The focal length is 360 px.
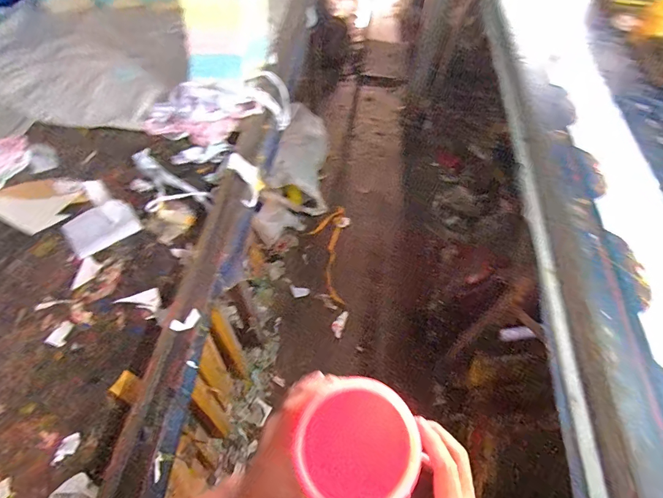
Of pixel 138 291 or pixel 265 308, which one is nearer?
pixel 138 291

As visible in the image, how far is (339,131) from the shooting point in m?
2.315

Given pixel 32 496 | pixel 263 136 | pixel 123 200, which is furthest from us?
pixel 263 136

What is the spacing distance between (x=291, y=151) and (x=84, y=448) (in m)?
1.483

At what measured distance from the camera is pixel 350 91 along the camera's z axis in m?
2.659

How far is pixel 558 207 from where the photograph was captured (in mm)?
803

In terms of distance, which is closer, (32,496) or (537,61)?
(32,496)

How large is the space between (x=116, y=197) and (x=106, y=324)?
0.867ft

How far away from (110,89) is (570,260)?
1.170 meters

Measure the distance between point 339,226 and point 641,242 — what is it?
1.257m

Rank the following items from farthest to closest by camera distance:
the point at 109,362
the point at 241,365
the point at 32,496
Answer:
the point at 241,365 → the point at 109,362 → the point at 32,496

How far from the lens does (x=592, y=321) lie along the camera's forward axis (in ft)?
2.188

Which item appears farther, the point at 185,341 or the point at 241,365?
the point at 241,365

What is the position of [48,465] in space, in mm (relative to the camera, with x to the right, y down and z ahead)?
(-370, 282, 474)

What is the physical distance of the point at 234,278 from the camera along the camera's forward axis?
83.0cm

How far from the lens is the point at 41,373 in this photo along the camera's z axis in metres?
0.545

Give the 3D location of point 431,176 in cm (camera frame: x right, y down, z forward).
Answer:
(56.2, -40.4, 203.7)

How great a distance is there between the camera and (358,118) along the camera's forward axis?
2.398m

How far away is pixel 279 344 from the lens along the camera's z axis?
59.61 inches

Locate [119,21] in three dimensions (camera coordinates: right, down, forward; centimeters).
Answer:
(-63.7, -68.1, 108.9)

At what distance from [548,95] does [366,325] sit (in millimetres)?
1038

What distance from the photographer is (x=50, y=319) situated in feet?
1.925

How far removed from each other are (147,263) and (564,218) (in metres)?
0.850
